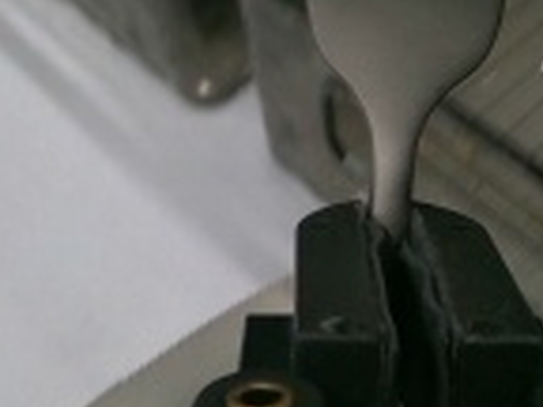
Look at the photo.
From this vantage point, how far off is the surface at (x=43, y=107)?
27.0 centimeters.
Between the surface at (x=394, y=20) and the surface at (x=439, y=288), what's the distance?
3.3 centimeters.
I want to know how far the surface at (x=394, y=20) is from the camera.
9.6 centimeters.
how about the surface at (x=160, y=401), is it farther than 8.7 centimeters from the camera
Yes.
